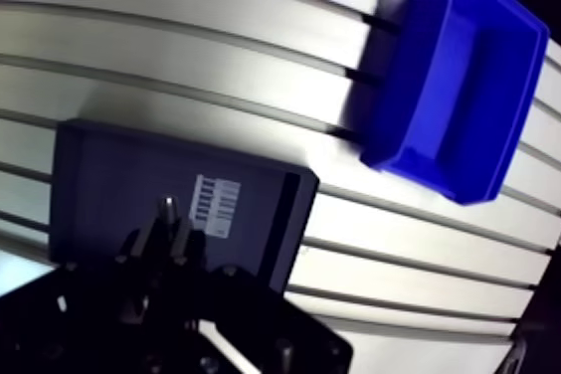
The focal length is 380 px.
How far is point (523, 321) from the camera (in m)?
0.393
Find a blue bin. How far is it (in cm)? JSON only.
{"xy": [442, 134], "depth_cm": 30.7}
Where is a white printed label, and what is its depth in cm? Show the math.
Pixel: (217, 191)
Endpoints: (207, 233), (219, 179)
Size in pixels = sqrt((219 - 207)**2 + (233 - 179)**2) = 55 px
Real size ~ 4.9 cm
Depth = focal length * real size / size in pixels = 380 * 4.9 / 55 = 33.9 cm
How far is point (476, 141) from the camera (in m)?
0.276
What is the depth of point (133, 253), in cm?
14.3
